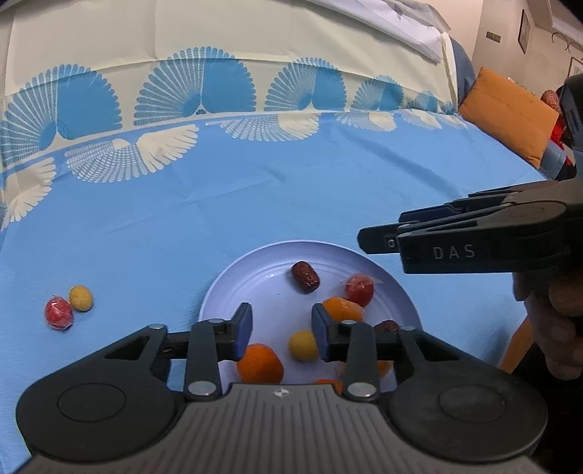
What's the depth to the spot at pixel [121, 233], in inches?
11.6 in.

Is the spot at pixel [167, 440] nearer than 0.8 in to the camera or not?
No.

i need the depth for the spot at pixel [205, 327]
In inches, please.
3.7 in.

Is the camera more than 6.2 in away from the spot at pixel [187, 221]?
Yes.

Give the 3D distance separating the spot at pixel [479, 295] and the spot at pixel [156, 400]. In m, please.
0.368 m.

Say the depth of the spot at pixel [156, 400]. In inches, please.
2.1 in.

